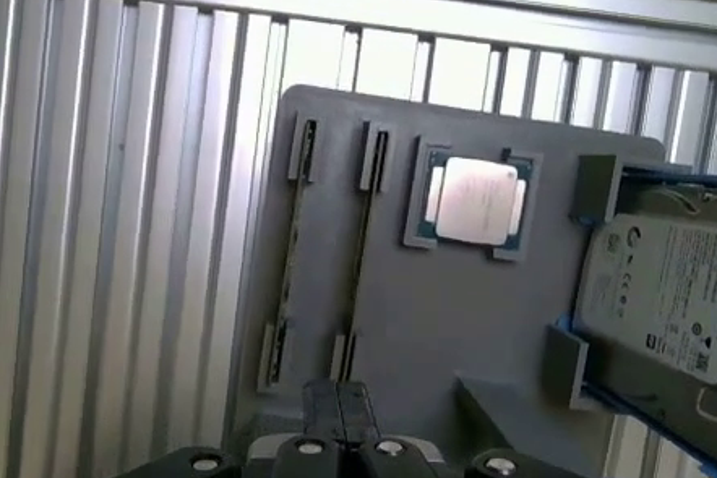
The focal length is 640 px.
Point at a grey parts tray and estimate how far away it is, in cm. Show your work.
Location: (450, 316)
Edge pixels: (254, 256), (571, 303)
Apparent size = sqrt((571 - 254)^2 + (303 - 256)^2) = 320 px
Real size: about 17.4 cm
Distance = focal length * real size / apparent size = 640 * 17.4 / 320 = 34.8 cm
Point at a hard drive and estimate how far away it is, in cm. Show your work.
Location: (688, 308)
Edge pixels: (687, 185), (687, 441)
Apparent size = 441 - 185 = 256 px
Real size: about 10.4 cm
Distance = focal length * real size / apparent size = 640 * 10.4 / 256 = 26.0 cm
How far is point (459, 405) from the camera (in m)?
0.349
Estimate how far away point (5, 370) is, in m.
0.352
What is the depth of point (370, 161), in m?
0.315
